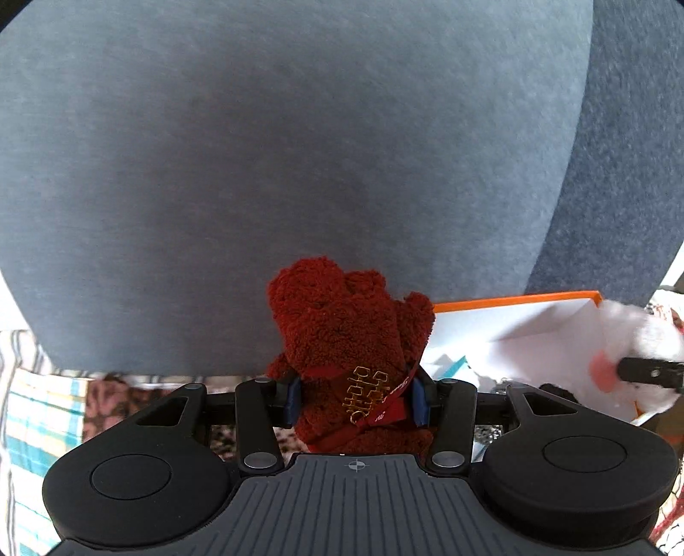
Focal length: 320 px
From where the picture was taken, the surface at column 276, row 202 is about 0.220 m away.
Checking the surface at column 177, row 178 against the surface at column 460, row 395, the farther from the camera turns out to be the surface at column 177, row 178.
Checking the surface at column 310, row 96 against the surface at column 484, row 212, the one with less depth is the surface at column 310, row 96.
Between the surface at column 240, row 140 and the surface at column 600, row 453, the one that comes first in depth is the surface at column 600, row 453.
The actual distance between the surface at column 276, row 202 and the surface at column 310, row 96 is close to 0.080 m.
